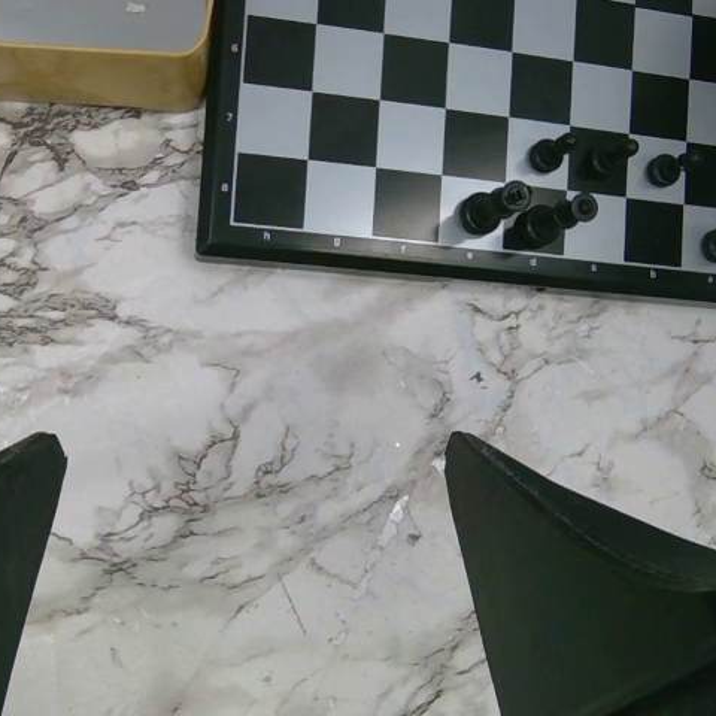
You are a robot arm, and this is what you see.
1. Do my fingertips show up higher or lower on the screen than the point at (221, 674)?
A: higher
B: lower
A
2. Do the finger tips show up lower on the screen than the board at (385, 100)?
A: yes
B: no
A
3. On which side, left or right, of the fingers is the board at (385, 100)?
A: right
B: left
A
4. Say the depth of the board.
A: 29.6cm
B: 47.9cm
A
